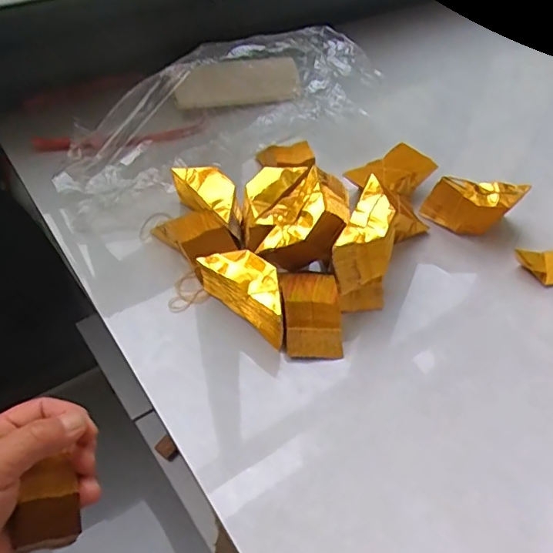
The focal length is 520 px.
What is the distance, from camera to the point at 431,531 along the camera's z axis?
0.33m

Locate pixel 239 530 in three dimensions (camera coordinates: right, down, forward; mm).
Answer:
(-24, 165, 340)

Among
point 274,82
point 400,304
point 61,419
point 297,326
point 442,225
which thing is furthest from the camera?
point 274,82

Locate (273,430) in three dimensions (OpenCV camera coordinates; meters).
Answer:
(-0.002, 0.113, 0.384)

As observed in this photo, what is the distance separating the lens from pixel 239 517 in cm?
34.6

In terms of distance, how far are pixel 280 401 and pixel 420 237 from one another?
22.3 cm

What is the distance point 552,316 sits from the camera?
1.488 ft

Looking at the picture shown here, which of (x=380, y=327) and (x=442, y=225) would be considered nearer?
(x=380, y=327)

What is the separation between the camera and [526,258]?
0.48 m

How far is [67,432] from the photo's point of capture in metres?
0.31

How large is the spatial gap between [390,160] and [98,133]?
11.59 inches

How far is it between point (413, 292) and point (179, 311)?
204 millimetres

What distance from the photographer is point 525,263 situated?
476 millimetres

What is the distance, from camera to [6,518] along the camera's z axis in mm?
294

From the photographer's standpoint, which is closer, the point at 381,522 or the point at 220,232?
the point at 381,522

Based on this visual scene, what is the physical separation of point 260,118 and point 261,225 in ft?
0.74

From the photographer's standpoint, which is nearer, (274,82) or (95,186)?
(95,186)

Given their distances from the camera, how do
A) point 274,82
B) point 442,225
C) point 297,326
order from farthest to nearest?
point 274,82, point 442,225, point 297,326

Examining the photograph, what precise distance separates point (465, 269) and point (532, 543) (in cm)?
23.8

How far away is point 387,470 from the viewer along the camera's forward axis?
35.6cm

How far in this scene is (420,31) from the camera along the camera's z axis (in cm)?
79.7

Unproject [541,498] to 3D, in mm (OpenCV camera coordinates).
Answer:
(176, 148, 348)

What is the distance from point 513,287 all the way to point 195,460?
317mm
